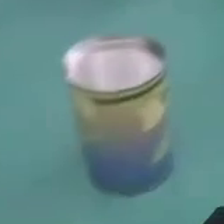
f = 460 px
Guess how far point (66, 167) is from the lens.
Answer: Its depth is about 37.0 cm.
How far are point (66, 167) and point (6, 38) from each other?
Answer: Close to 21.6 cm.
Please determine whether point (147, 115) is closer to the camera than point (14, 48). Reply YES or NO.
Answer: YES
Depth check: which is nearer the camera, point (202, 20) or point (105, 63)?
Answer: Should be point (105, 63).
In three-dimensional space, how far apart are point (14, 48) and point (202, 20)?
Answer: It's about 20.4 cm.
